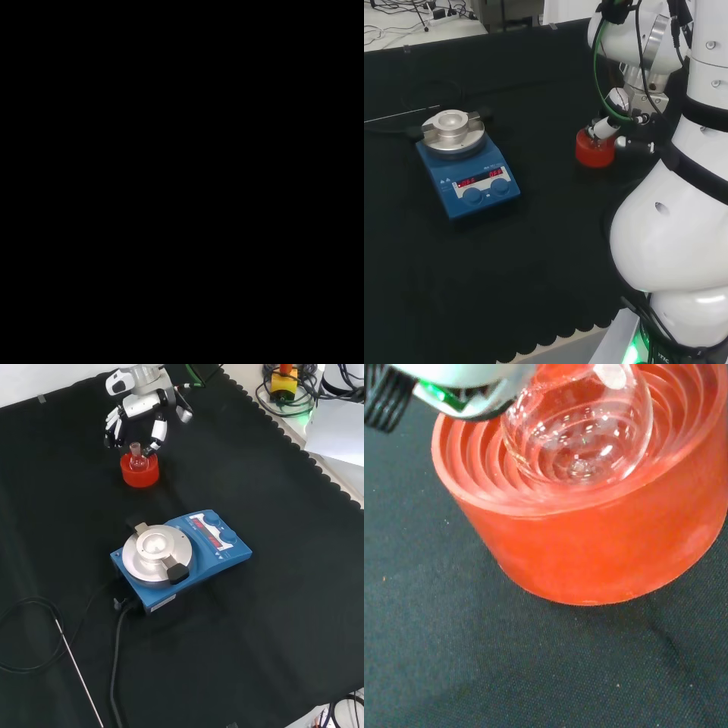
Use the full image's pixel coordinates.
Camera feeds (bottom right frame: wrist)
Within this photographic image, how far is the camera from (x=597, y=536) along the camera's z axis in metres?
0.129

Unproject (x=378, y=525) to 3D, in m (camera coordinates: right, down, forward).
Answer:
(-0.077, -0.009, 0.216)

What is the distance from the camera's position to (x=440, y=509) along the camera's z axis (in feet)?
0.690

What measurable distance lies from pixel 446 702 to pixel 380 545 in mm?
86

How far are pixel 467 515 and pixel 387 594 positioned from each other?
64 mm

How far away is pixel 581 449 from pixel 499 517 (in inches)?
1.46

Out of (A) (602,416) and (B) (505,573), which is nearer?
(A) (602,416)

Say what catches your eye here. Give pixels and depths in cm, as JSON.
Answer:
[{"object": "stand", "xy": [607, 554], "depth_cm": 13.6}]

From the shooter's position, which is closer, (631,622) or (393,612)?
(631,622)

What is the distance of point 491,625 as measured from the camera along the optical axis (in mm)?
165

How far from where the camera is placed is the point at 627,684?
139 mm

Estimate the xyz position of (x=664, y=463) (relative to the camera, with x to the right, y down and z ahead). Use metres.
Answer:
(0.031, -0.021, 0.121)

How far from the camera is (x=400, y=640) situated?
173mm

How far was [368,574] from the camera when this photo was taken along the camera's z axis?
199 millimetres

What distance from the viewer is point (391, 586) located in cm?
19.1

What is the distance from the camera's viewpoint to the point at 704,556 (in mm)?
156

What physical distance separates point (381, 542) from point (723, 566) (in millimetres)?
143

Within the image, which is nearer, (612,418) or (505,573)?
(612,418)
